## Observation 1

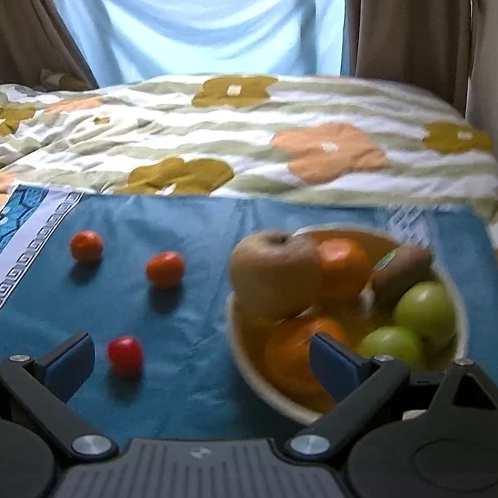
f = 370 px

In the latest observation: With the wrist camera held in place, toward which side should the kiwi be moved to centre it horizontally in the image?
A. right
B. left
B
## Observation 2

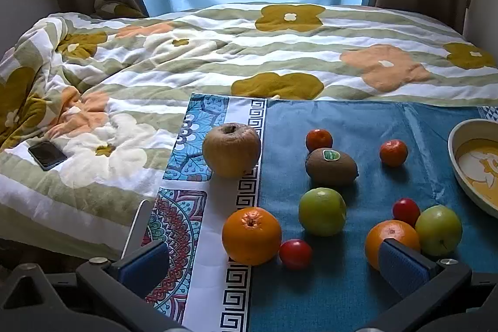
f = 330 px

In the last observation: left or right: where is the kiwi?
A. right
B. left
A
